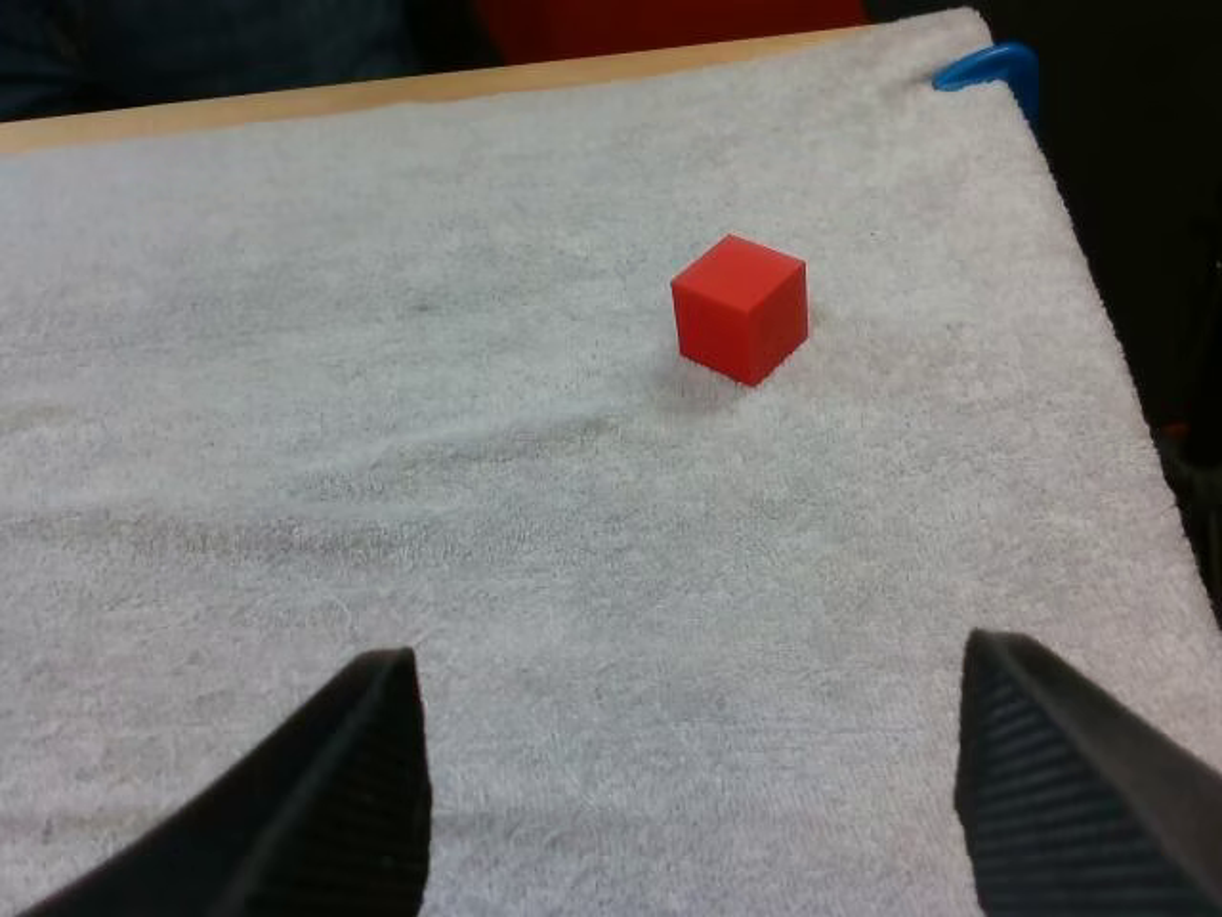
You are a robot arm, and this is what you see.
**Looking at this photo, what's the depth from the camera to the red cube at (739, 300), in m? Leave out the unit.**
0.452

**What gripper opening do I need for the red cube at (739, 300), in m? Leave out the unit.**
0.061

